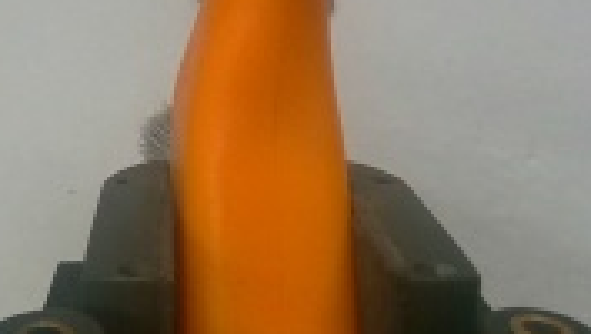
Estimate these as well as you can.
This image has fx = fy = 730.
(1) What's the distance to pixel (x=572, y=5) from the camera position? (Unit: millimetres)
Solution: Approximately 231 millimetres.
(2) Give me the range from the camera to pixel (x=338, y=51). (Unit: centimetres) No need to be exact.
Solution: Estimated at 23 centimetres.
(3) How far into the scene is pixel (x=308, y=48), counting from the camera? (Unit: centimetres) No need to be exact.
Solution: Depth: 8 centimetres.
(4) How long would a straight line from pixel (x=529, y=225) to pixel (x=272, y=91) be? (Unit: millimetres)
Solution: Looks like 131 millimetres.
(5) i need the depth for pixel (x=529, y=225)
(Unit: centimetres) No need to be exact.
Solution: Looks like 19 centimetres.
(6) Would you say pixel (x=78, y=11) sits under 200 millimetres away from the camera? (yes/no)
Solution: No.
